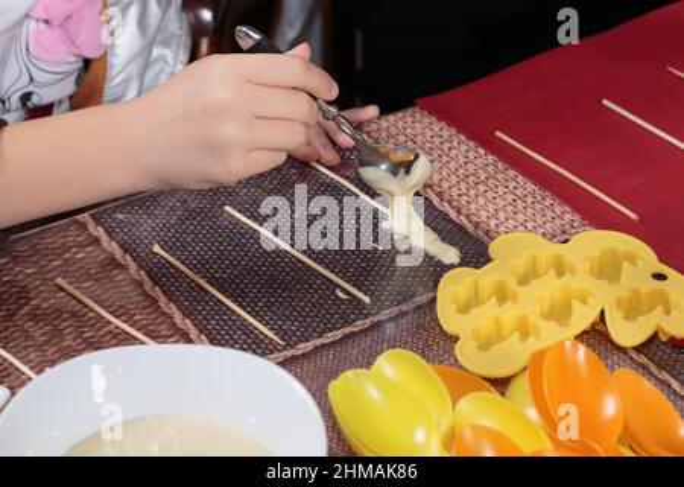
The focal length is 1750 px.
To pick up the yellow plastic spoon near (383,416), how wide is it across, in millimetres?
43 millimetres wide.

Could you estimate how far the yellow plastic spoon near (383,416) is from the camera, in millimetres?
It's 1054 millimetres away.

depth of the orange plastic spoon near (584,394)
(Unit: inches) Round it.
It's roughly 42 inches from the lens.

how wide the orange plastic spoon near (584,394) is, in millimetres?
That'd be about 42 millimetres.

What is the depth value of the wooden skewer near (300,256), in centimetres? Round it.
I'd say 123 centimetres.

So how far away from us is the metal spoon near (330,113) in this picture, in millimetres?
Approximately 1265 millimetres.

